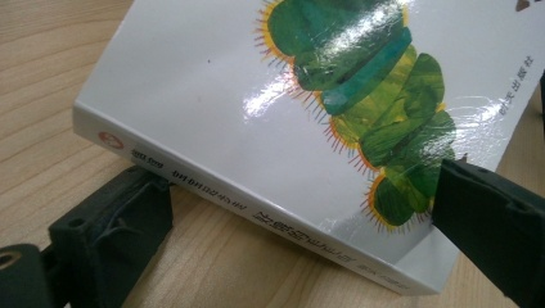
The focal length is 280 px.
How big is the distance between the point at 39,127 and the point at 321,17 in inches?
4.13

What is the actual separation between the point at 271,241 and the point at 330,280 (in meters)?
0.03

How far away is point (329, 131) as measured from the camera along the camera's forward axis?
8.1 cm

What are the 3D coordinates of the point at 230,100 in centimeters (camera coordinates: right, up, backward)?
(-1.1, 1.4, -7.5)

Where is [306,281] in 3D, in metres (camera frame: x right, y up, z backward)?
(0.013, -0.048, -0.104)

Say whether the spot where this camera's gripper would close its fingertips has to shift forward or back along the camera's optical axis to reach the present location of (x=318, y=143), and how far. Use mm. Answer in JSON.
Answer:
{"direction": "back", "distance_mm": 32}

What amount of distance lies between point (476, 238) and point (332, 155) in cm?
4.4

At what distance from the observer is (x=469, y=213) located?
0.249ft

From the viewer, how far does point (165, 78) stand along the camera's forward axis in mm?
72

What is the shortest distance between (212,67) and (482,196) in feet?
0.26

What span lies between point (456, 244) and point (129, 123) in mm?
98

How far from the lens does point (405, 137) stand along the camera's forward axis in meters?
0.09

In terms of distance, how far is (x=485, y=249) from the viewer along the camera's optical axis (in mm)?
72

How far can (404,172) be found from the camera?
0.09 m

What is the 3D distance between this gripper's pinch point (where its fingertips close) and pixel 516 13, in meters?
0.12

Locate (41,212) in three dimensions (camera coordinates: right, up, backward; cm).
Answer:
(-7.2, -1.8, -8.6)

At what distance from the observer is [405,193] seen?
88mm

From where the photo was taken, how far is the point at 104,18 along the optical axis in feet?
0.45

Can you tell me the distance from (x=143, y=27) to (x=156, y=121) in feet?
0.08

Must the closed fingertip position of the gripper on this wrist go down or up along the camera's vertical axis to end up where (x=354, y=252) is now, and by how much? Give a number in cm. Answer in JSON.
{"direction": "down", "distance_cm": 2.6}

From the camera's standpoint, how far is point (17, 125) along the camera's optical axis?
9.7 centimetres

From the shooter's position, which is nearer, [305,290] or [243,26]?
[243,26]

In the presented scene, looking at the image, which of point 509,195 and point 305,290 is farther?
point 305,290

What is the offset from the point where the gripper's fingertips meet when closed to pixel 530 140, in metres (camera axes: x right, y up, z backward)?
(0.201, 0.019, -0.114)
